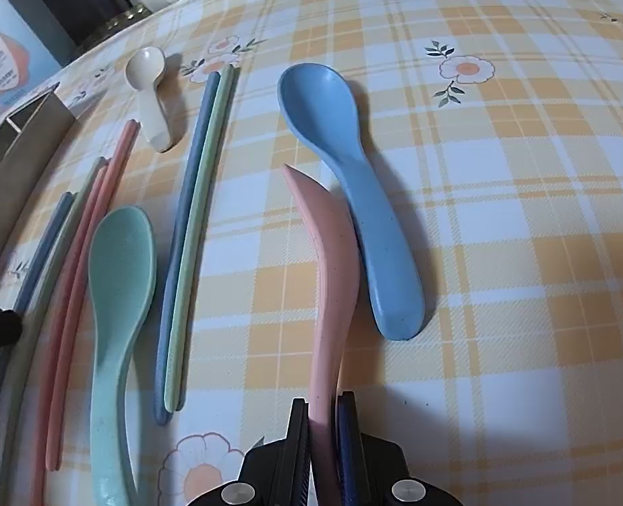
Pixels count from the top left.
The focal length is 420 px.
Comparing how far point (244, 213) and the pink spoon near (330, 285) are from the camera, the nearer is the pink spoon near (330, 285).
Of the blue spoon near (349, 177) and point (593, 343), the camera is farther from the blue spoon near (349, 177).
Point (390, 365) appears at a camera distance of 12.7 cm.
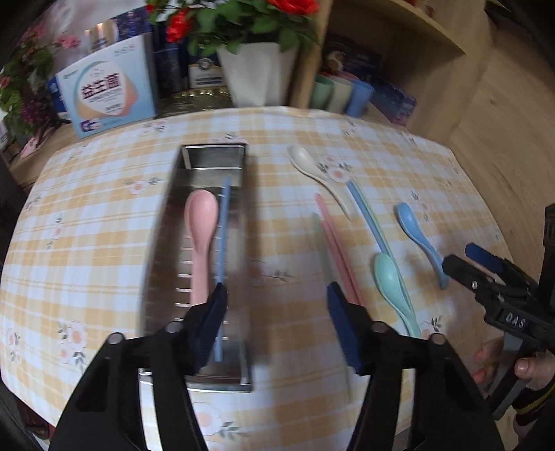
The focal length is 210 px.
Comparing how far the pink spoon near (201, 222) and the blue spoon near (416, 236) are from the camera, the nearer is the pink spoon.
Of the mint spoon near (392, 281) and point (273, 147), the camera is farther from point (273, 147).
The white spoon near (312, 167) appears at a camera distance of 30.8 cm.
